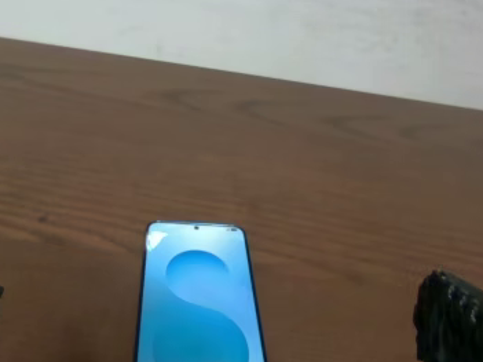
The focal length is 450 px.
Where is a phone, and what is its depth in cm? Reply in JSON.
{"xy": [198, 344], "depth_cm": 25.8}
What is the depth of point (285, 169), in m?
0.437
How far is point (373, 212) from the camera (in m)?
0.400
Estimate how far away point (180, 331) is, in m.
0.263
